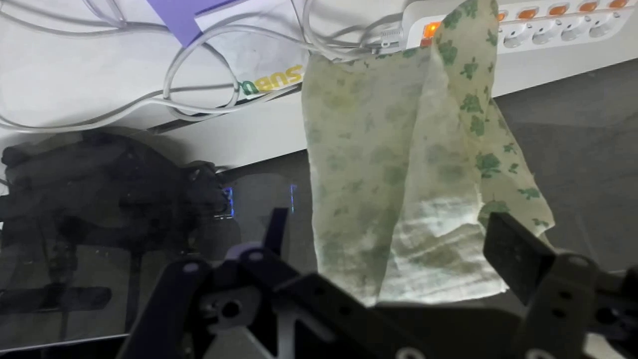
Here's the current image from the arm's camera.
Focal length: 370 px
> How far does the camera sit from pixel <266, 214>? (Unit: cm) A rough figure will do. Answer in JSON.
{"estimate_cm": 79}
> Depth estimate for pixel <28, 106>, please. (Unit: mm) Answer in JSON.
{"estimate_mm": 568}
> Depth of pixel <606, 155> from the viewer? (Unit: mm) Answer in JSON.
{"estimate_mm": 676}
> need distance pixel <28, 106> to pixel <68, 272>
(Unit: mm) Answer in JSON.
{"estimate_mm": 335}
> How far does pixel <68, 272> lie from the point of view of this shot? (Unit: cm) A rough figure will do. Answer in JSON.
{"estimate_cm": 72}
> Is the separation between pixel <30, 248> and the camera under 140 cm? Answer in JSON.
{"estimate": true}
